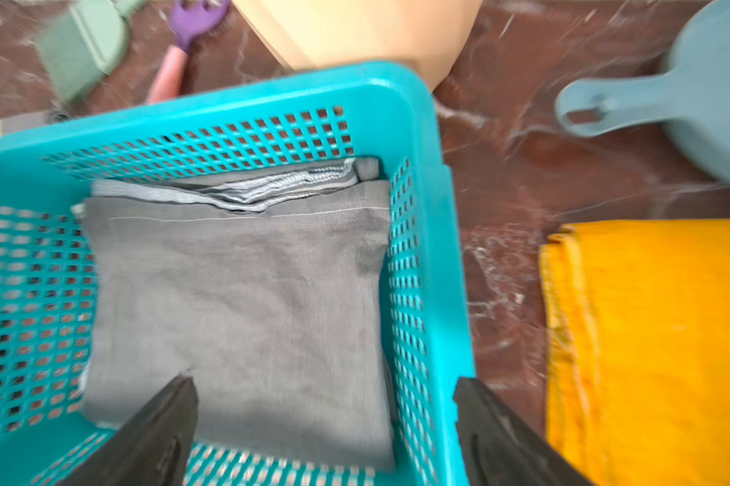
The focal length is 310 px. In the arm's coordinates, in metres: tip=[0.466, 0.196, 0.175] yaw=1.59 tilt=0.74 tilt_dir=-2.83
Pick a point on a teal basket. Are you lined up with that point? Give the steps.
Teal basket: at (1, 427)
Where the gripper would land if lowered vertically: (372, 336)
Error right in the picture ≈ -0.282 m
Error up in the picture ≈ -0.069 m
Picture right, in the arm's axes = (cos(yaw), sin(yaw)) = (cos(1.59), sin(1.59)) = (-0.019, 1.000)
Picture up, in the arm's axes = (-sin(yaw), cos(yaw)) = (-1.000, -0.019)
Move = error right · picture right + error up · picture up = -0.282 · (-0.019, 1.000) + (-0.069) · (-1.000, -0.019) = (0.074, -0.281) m
Goal = tip + move = (0.466, 0.196) + (0.074, -0.281) = (0.540, -0.085) m
Distance to move = √(0.074² + (-0.281)²) = 0.291 m
Lined up (within 0.02 m)? 0.291 ≥ 0.02, so no
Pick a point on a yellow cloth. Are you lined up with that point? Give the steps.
Yellow cloth: at (659, 292)
Where the gripper would land if lowered vertically: (372, 336)
Error right in the picture ≈ 0.179 m
Error up in the picture ≈ 0.029 m
Picture right, in the arm's axes = (cos(yaw), sin(yaw)) = (cos(1.59), sin(1.59)) = (-0.019, 1.000)
Picture up, in the arm's axes = (-sin(yaw), cos(yaw)) = (-1.000, -0.019)
Move = error right · picture right + error up · picture up = 0.179 · (-0.019, 1.000) + 0.029 · (-1.000, -0.019) = (-0.032, 0.178) m
Goal = tip + move = (0.466, 0.196) + (-0.032, 0.178) = (0.434, 0.374) m
Distance to move = √((-0.032)² + 0.178²) = 0.181 m
Lined up (within 0.02 m)? 0.181 ≥ 0.02, so no
